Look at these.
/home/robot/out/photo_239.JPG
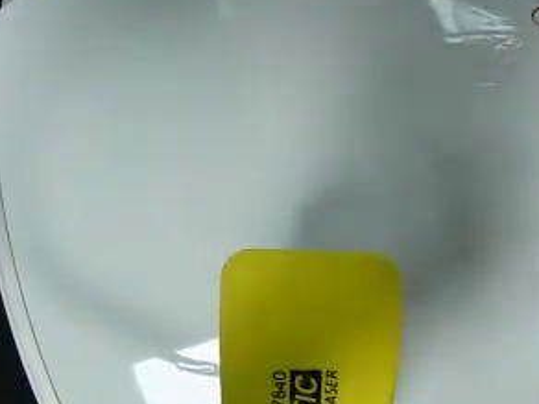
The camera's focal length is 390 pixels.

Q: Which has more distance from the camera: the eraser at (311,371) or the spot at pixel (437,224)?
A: The spot at pixel (437,224)
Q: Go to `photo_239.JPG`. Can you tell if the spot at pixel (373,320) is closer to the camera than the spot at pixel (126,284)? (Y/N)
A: Y
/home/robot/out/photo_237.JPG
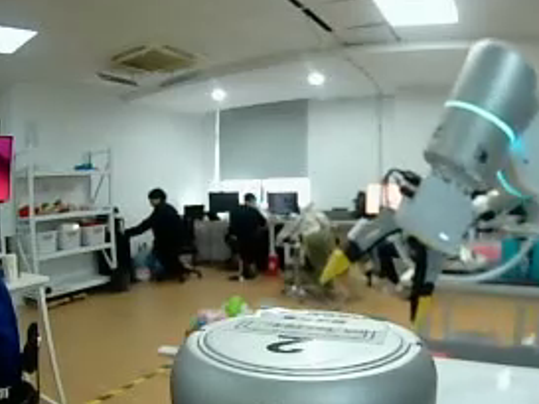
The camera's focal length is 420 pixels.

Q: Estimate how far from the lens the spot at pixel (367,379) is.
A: Approx. 6.2 centimeters
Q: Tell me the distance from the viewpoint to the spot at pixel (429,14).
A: Approx. 309.6 centimeters
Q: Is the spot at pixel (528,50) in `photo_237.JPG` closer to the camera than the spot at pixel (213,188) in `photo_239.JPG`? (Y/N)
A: N
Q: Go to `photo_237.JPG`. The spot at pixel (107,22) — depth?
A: Approx. 319.7 centimeters
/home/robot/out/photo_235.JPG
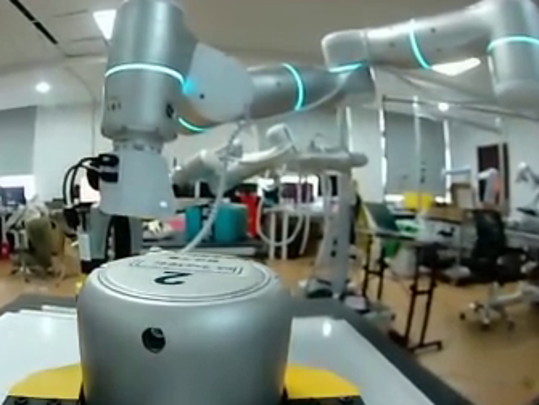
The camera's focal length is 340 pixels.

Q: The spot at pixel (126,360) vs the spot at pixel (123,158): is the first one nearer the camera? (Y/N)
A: Y
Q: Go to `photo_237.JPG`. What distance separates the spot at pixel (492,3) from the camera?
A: Approx. 270.4 centimeters
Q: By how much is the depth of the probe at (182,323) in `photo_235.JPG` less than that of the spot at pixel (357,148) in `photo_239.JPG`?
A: 12.4 centimeters
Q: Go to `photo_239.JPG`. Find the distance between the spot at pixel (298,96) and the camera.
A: Approx. 19.0 centimeters
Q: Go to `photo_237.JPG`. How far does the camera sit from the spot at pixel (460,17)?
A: Approx. 307.2 centimeters
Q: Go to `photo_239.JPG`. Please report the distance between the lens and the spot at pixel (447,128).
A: Approx. 18.4 centimeters
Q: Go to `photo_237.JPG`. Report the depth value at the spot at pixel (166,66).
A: Approx. 455.8 centimeters
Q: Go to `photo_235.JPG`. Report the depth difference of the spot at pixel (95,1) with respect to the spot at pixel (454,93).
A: Approx. -214.2 centimeters
